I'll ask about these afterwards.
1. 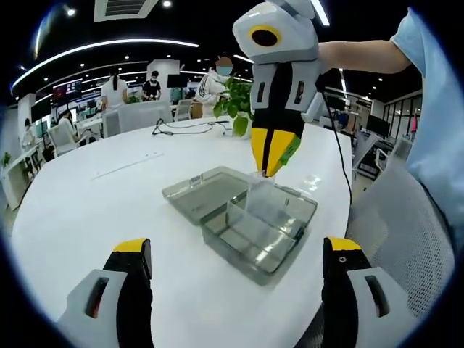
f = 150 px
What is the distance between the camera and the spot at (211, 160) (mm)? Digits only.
469
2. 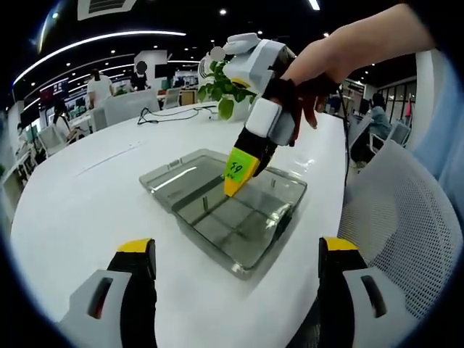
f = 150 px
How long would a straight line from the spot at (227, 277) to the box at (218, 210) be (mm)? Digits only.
106
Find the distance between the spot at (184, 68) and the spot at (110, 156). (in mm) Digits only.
5457
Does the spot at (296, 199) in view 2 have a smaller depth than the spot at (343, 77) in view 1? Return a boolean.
true
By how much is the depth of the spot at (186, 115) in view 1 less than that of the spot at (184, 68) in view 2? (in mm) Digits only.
1445
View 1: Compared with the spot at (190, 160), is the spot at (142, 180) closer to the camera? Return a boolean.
true
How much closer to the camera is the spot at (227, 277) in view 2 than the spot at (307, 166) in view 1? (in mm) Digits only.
342
